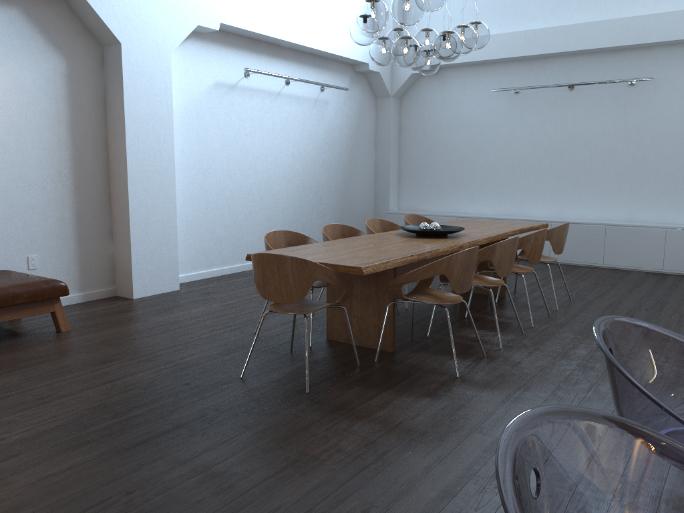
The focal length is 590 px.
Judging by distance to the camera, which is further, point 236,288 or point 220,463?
point 236,288

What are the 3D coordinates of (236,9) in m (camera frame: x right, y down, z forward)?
(-1.23, -2.90, 6.95)

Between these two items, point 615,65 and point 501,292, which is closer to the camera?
point 501,292

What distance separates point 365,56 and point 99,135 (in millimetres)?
4689

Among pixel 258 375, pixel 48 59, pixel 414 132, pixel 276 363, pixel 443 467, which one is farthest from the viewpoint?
pixel 414 132

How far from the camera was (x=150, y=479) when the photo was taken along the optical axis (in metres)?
2.58

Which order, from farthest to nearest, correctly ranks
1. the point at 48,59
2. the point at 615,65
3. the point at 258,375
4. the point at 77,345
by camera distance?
the point at 615,65 → the point at 48,59 → the point at 77,345 → the point at 258,375

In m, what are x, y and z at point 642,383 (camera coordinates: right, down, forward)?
(0.70, 0.29, 1.37)

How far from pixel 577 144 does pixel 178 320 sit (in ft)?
20.8

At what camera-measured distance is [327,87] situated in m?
9.01

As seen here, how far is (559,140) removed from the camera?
8.79m

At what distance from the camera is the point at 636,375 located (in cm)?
137

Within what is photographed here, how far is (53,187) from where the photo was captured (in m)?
5.64

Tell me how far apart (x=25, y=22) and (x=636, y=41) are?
7207 mm

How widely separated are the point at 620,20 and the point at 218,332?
675cm

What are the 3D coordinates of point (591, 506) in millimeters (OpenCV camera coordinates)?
(357, 358, 848)

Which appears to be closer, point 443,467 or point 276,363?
point 443,467

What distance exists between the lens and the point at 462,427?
10.2ft

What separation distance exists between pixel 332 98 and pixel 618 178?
4.34 m

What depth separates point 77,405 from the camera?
338cm

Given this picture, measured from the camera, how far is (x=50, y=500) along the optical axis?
241cm

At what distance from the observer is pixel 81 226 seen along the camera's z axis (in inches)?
233

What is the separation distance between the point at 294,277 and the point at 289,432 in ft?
3.11
